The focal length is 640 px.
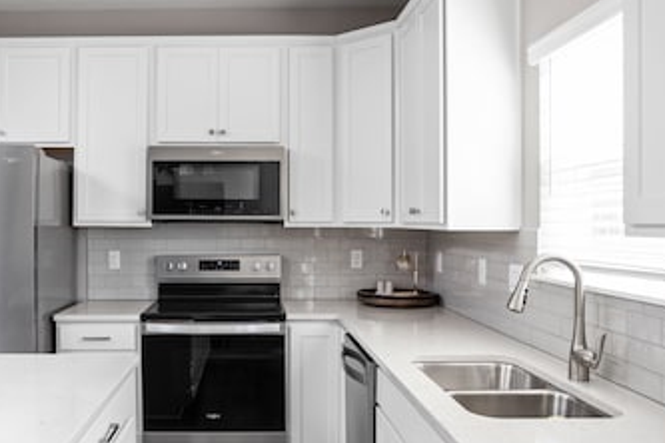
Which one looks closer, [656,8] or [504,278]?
[656,8]

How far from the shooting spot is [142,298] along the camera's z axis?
12.4 ft

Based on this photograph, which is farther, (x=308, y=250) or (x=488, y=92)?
(x=308, y=250)

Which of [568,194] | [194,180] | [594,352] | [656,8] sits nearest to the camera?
[656,8]

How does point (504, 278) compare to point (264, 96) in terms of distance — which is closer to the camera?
point (504, 278)

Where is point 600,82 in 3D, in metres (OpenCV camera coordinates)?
(0.81, -0.43, 2.12)

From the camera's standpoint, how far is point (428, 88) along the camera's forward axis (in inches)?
110

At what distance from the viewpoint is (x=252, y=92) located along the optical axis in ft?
11.7

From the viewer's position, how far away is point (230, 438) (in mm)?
3199

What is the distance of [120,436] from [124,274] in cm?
202

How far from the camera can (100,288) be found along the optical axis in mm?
3742

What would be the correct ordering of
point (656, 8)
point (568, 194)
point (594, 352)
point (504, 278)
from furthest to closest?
1. point (504, 278)
2. point (568, 194)
3. point (594, 352)
4. point (656, 8)

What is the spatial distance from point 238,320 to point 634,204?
2.20 m

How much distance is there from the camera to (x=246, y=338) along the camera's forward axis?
3177mm

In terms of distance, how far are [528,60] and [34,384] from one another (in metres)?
2.06

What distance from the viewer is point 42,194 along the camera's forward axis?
3.03m

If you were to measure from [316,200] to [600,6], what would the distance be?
6.14 feet

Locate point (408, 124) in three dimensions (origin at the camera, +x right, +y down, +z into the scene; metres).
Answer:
(0.34, -0.45, 3.12)

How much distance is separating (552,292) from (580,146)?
0.50 meters

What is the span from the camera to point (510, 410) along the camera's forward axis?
1977mm

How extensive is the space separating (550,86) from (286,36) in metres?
1.63

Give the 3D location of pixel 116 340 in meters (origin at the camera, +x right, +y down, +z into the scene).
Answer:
(-1.11, 0.61, 3.18)

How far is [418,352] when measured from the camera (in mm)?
2337
